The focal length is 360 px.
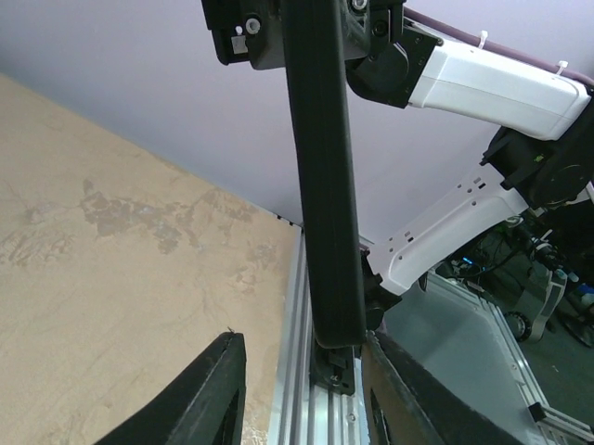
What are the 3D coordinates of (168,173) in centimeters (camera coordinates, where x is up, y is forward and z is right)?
(9.2, 66.4, -23.8)

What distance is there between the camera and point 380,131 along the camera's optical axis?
71.3 centimetres

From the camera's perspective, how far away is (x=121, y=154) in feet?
2.076

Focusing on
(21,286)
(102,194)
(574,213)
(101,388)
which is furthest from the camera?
(574,213)

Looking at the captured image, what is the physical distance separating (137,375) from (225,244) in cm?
26.1

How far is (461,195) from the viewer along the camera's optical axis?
1.427 feet

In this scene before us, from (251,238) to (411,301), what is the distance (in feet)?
1.247

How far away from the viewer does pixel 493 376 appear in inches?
28.93

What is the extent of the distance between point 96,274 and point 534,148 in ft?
1.704

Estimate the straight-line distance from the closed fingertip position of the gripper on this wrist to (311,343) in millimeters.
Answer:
469

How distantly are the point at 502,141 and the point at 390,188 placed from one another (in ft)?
1.258

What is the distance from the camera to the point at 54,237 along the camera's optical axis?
0.448m

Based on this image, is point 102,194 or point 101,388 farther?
point 102,194

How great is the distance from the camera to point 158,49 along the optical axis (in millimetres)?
647

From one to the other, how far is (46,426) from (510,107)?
502 mm

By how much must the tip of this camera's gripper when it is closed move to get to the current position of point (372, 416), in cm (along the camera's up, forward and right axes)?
(-1.1, -1.3, 1.6)

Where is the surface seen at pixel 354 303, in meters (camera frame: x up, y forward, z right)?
(-0.018, 0.082, 0.013)

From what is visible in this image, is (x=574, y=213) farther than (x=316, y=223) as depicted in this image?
Yes

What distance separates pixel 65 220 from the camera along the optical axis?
47.5cm

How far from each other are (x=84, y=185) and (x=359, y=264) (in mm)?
568

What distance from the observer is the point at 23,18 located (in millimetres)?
631

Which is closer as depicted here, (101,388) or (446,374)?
(101,388)

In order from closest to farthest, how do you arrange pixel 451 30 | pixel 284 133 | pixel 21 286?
pixel 451 30 < pixel 21 286 < pixel 284 133

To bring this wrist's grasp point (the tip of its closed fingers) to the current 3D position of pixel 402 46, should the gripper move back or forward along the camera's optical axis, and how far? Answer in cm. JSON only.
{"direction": "forward", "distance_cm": 17.3}

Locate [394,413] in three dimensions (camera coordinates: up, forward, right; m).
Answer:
(-0.034, 0.065, 0.017)

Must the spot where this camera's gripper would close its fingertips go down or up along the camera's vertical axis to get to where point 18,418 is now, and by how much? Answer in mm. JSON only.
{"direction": "down", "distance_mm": 133}

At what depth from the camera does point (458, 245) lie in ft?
1.456
